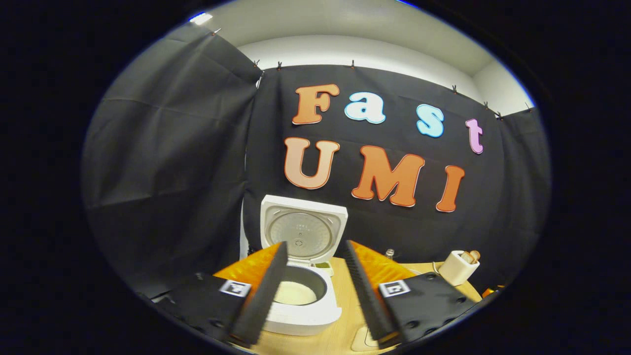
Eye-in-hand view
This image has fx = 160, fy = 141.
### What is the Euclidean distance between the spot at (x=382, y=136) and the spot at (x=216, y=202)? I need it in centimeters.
102.6 cm

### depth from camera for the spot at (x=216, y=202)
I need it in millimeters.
772 mm

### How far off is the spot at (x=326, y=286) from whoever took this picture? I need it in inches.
12.6 in

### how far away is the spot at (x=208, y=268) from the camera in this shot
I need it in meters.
0.658 m

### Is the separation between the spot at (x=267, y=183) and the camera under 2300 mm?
Yes

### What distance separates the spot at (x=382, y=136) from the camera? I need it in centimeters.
78.4 cm

